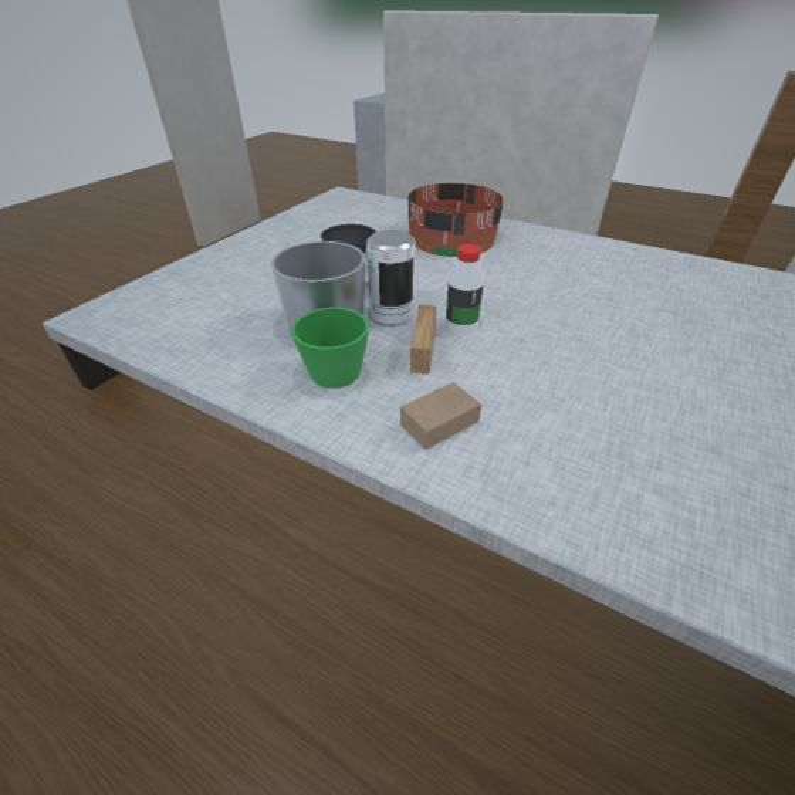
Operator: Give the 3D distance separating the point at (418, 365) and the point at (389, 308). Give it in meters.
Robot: Approx. 0.120m
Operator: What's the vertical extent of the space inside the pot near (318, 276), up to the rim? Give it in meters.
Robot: Approx. 0.099m
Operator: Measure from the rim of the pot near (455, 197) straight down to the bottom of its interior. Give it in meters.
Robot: Approx. 0.078m
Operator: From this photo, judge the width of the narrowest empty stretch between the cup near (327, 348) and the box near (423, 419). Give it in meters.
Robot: Approx. 0.087m
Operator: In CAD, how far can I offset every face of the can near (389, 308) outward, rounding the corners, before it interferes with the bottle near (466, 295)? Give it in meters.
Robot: Approx. 0.051m
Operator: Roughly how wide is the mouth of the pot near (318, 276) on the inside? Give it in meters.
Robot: Approx. 0.117m
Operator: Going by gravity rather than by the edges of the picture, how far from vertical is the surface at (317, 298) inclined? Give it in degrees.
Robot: Approx. 4°
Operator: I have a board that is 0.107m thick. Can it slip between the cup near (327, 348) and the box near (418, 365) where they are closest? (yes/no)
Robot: No
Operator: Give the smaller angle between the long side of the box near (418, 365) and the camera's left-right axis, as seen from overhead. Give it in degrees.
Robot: Approx. 83°
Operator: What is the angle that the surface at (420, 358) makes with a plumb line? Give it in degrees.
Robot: Approx. 0°
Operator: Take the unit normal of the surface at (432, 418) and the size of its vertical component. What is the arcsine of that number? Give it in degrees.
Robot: Approx. 89°
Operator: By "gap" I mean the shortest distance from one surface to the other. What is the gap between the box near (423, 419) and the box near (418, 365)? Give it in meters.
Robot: Approx. 0.055m
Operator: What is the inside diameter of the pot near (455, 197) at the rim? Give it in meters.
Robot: Approx. 0.177m
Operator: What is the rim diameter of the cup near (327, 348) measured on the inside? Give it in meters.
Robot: Approx. 0.085m
